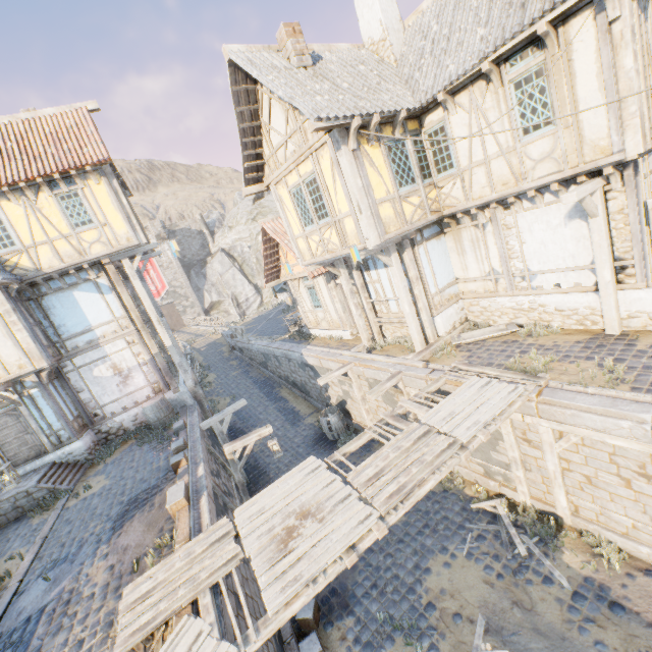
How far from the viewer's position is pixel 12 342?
1106 centimetres

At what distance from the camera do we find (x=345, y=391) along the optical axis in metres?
13.6

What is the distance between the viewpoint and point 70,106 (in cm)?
1308

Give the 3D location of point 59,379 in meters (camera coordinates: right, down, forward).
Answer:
(-10.29, 2.06, 12.59)

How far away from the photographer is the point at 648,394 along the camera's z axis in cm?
586

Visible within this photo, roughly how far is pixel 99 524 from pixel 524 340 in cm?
1248

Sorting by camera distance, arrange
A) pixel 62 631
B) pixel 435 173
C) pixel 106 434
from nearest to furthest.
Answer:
pixel 62 631 < pixel 435 173 < pixel 106 434

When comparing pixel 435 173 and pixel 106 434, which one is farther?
pixel 106 434

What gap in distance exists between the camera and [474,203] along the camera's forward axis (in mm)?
9195

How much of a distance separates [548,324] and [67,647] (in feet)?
41.6

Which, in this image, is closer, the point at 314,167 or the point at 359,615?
the point at 359,615

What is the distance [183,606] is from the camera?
16.7ft

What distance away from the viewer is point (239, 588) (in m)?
5.04

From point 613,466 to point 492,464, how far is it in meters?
2.90

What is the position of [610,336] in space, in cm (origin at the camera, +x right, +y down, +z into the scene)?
(702, 26, 804)

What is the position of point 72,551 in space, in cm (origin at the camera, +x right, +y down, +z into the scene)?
(-601, 535, 773)

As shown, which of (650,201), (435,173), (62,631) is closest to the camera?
(62,631)

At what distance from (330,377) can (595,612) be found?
8.23 m

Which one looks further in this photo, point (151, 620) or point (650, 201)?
point (650, 201)

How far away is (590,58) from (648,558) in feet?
32.1

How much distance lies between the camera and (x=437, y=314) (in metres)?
10.9

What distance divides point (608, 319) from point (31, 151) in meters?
19.1

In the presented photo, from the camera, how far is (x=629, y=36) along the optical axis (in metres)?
5.89
